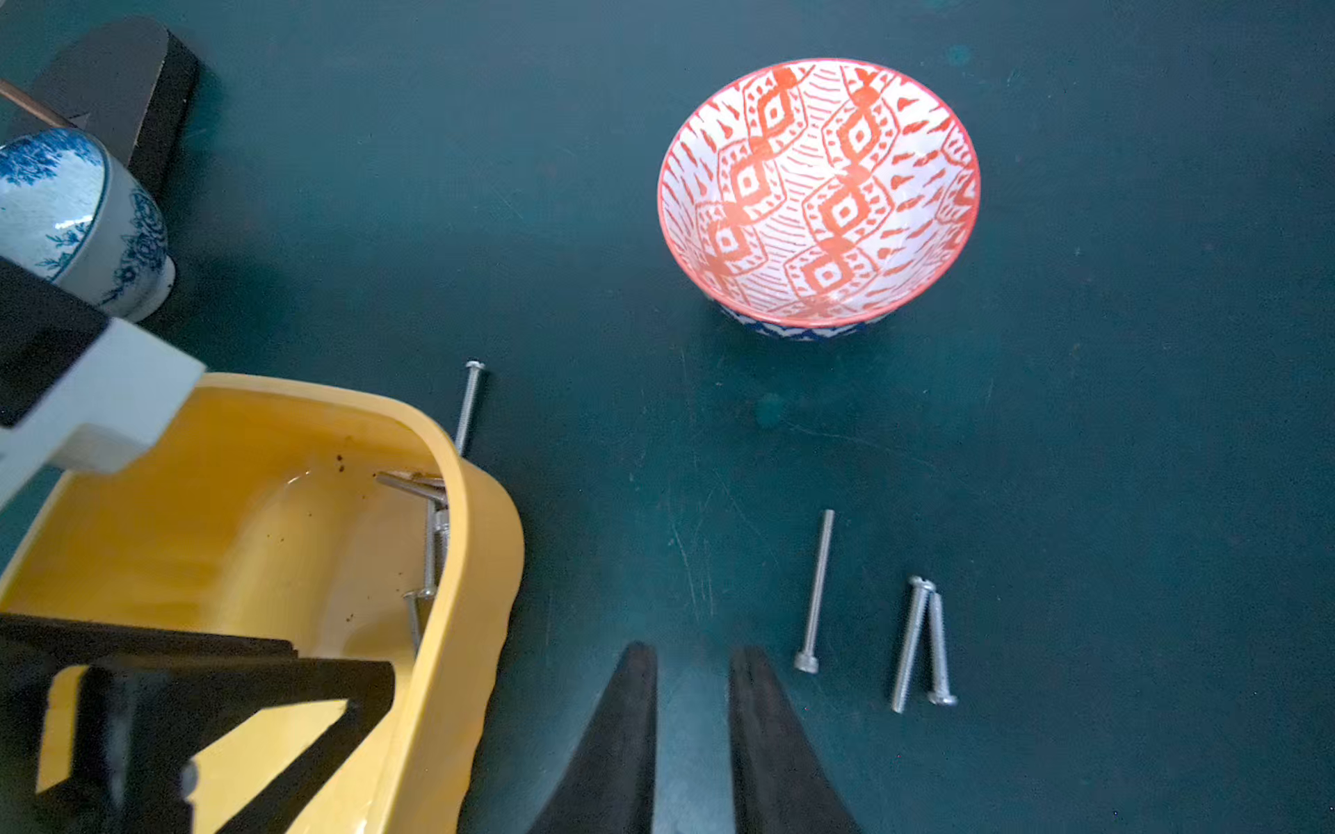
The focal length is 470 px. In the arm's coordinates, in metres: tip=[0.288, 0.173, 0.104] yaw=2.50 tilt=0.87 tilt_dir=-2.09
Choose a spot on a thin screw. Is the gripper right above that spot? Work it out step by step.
Thin screw: pixel (920, 583)
Going straight down, the gripper lands at: (714, 651)
Gap right in the image ~ 0.078 m
Gap up in the image ~ 0.023 m
Image right, in the arm's axes = (cos(yaw), sin(yaw)) = (cos(2.50), sin(2.50)) = (-0.801, 0.598)
Image up, in the arm's axes = (-sin(yaw), cos(yaw)) = (-0.598, -0.801)
Move = gap right * image right + gap up * image up = 0.078 * (-0.801, 0.598) + 0.023 * (-0.598, -0.801) = (-0.076, 0.028) m
Target = tip + move = (0.288, 0.173) + (-0.076, 0.028) = (0.212, 0.201) m
Length of the move = sqrt((-0.076)**2 + 0.028**2) = 0.081 m
Lined up (within 0.02 m)? 0.081 >= 0.02, so no
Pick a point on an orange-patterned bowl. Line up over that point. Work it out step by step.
Orange-patterned bowl: pixel (818, 181)
Going straight down, the gripper lands at: (714, 651)
Gap right in the image ~ 0.057 m
Gap up in the image ~ 0.193 m
Image right, in the arm's axes = (cos(yaw), sin(yaw)) = (cos(2.50), sin(2.50)) = (-0.801, 0.598)
Image up, in the arm's axes = (-sin(yaw), cos(yaw)) = (-0.598, -0.801)
Move = gap right * image right + gap up * image up = 0.057 * (-0.801, 0.598) + 0.193 * (-0.598, -0.801) = (-0.161, -0.121) m
Target = tip + move = (0.288, 0.173) + (-0.161, -0.121) = (0.127, 0.052) m
Length of the move = sqrt((-0.161)**2 + (-0.121)**2) = 0.201 m
Lined up before moving (within 0.02 m)? 0.201 >= 0.02, so no
